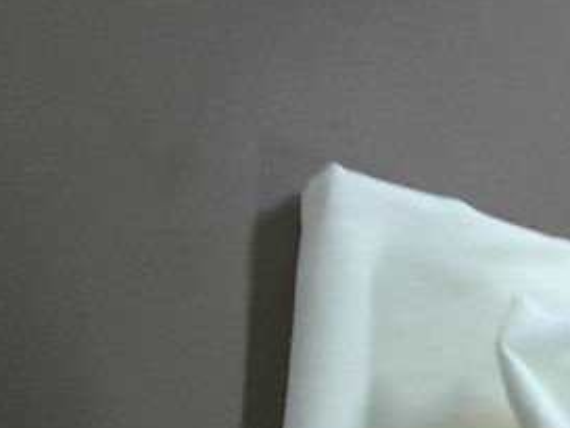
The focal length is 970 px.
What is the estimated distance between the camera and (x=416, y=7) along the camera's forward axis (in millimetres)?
256

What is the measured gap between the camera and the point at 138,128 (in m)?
0.213

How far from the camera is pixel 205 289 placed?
209mm

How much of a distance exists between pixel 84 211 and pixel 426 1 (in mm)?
111

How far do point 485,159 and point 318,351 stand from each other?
0.244 ft

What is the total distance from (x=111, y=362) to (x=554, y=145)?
0.137 meters

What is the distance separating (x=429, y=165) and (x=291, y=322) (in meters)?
0.057

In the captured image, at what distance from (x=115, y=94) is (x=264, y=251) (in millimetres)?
46

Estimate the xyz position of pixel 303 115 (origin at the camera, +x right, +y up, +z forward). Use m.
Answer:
(0.005, 0.023, 0.232)

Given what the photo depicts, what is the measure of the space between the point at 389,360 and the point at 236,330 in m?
0.037

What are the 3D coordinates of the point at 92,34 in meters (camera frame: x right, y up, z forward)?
(-0.041, 0.038, 0.214)

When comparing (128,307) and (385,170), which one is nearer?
(128,307)

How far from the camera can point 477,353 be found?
230mm

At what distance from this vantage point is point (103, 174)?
20.7 centimetres

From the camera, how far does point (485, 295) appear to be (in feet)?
0.777

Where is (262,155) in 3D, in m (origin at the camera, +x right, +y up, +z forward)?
(-0.005, 0.013, 0.224)

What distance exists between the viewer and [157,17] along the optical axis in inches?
8.75

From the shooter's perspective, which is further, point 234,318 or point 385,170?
point 385,170

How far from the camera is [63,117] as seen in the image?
207 millimetres

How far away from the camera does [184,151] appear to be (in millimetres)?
216
